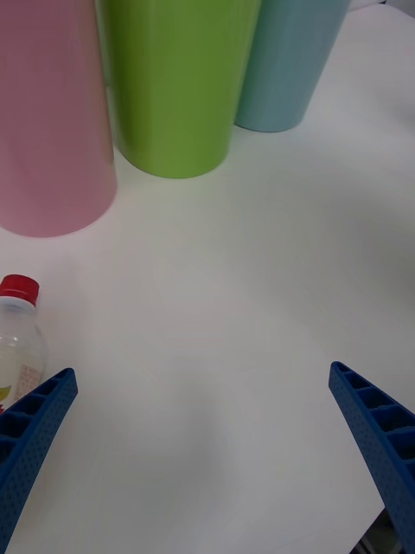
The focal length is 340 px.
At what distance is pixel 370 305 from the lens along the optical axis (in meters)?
0.346

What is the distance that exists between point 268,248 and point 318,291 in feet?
0.237

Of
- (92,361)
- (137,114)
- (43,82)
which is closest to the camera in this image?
(43,82)

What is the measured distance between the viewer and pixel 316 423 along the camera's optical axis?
277 mm

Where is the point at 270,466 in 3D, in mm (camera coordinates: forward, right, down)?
(258, 49, 143)

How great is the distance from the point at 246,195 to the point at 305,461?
300 millimetres

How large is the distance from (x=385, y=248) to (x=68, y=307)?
35.3 centimetres

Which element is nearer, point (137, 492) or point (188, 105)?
point (137, 492)

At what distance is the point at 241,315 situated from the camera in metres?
0.332

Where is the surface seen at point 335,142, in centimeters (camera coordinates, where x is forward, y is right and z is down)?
(50.4, 19.3, -20.3)

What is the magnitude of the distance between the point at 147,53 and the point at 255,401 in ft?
1.051

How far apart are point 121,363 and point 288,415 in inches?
5.86

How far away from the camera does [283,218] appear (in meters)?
0.411

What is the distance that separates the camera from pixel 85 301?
13.02 inches

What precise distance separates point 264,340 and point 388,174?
326 mm

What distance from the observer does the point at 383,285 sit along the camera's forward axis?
362 mm

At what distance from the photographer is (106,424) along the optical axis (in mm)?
270

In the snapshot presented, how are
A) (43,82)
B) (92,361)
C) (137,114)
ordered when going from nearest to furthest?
(43,82)
(92,361)
(137,114)

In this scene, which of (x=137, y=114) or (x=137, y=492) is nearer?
(x=137, y=492)

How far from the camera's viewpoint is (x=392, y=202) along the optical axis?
44.0 centimetres

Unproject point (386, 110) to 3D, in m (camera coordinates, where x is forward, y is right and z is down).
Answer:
(0.565, 0.302, -0.282)

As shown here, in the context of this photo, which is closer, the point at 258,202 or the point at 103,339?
the point at 103,339

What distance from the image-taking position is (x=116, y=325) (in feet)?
1.046
